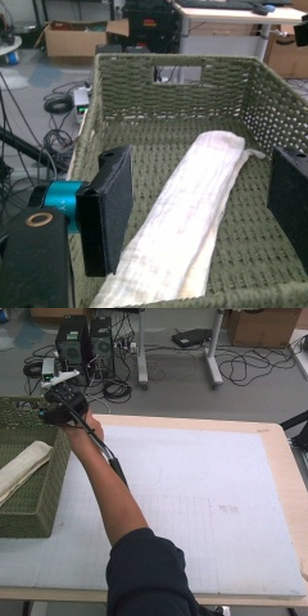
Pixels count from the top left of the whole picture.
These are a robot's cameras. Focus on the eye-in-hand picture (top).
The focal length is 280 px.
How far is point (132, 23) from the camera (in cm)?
267.9
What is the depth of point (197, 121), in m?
0.502
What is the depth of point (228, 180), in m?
0.369
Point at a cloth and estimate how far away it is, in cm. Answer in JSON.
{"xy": [204, 173], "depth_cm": 36.2}
